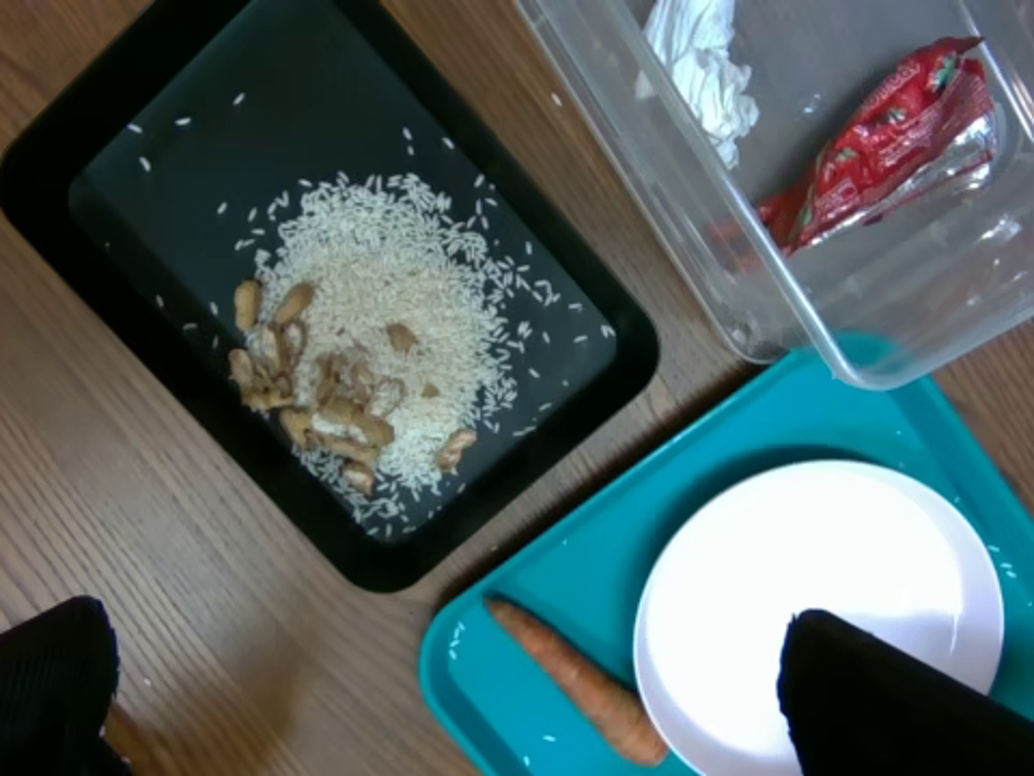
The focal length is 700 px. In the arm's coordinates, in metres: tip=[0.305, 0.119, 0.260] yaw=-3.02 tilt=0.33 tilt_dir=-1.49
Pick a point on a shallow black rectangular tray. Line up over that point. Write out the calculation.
Shallow black rectangular tray: at (72, 160)
Spot straight below the gripper: (441, 392)
Offset right in the image ≈ -0.181 m
Offset up in the image ≈ 0.113 m
Image right, in the arm's axes = (cos(yaw), sin(yaw)) = (cos(-3.02), sin(-3.02)) = (-0.993, -0.121)
Image up, in the arm's axes = (-sin(yaw), cos(yaw)) = (0.121, -0.993)
Move = offset right × image right + offset up × image up = -0.181 × (-0.993, -0.121) + 0.113 × (0.121, -0.993) = (0.193, -0.090) m
Goal = tip + move = (0.305, 0.119) + (0.193, -0.090) = (0.498, 0.029) m
Distance to move = √(0.193² + (-0.090)²) = 0.213 m
Already lined up (within 0.02 m)? 0.213 ≥ 0.02, so no
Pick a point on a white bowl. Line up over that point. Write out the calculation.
White bowl: at (832, 537)
Spot straight below the gripper: (441, 392)
Offset right in the image ≈ 0.201 m
Offset up in the image ≈ -0.073 m
Image right, in the arm's axes = (cos(yaw), sin(yaw)) = (cos(-3.02), sin(-3.02)) = (-0.993, -0.121)
Image up, in the arm's axes = (-sin(yaw), cos(yaw)) = (0.121, -0.993)
Move = offset right × image right + offset up × image up = 0.201 × (-0.993, -0.121) + (-0.073) × (0.121, -0.993) = (-0.208, 0.048) m
Goal = tip + move = (0.305, 0.119) + (-0.208, 0.048) = (0.097, 0.167) m
Distance to move = √((-0.208)² + 0.048²) = 0.213 m
Already lined up (within 0.02 m)? 0.213 ≥ 0.02, so no
